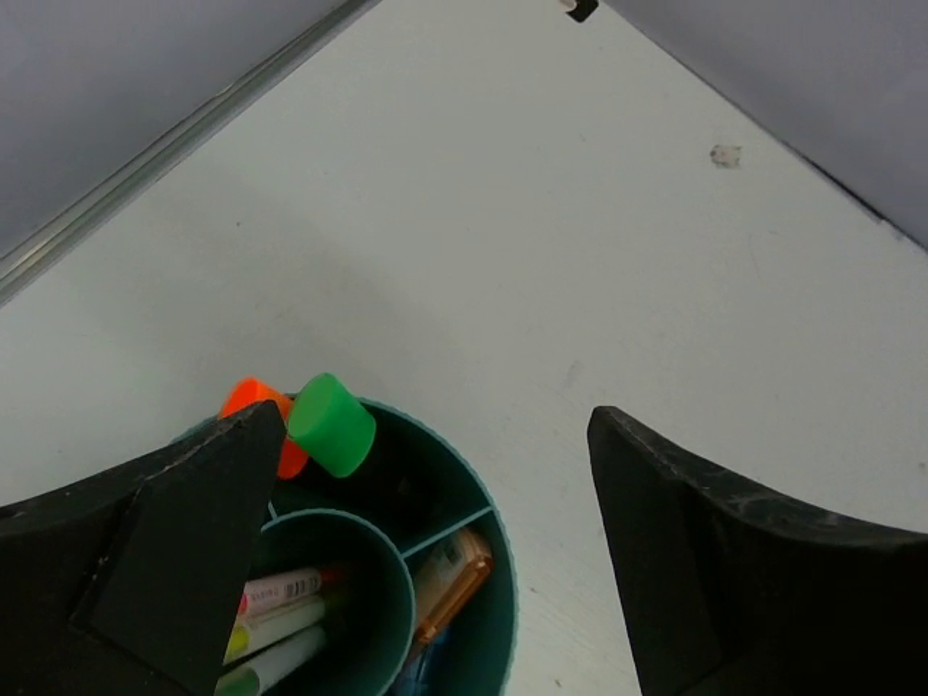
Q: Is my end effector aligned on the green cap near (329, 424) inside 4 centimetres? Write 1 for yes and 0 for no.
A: 0
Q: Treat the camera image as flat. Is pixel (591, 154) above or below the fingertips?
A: above
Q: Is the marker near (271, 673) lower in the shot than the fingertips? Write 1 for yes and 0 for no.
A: 1
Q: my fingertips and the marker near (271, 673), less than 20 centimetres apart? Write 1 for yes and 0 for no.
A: 1
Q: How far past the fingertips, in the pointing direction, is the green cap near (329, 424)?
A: roughly 2.1 centimetres
